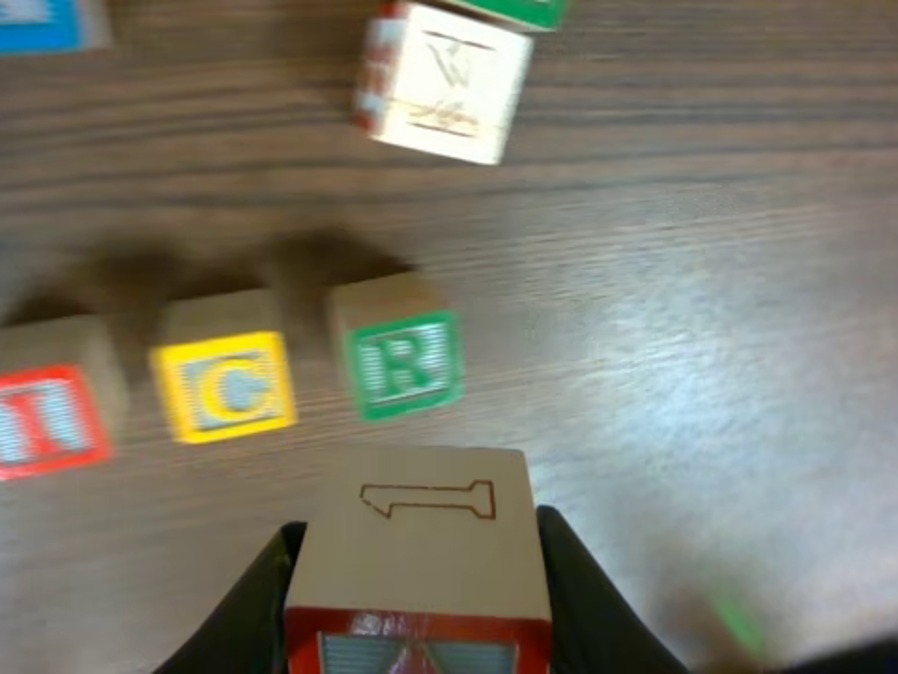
- From the camera's view, is it untrue that the block at [34, 403] is not to the left of the cube at [221, 366]?
= yes
- If the cube at [221, 366] tows the block at [34, 403] behind it, which way is the pair heading in the image, right or left?
= right
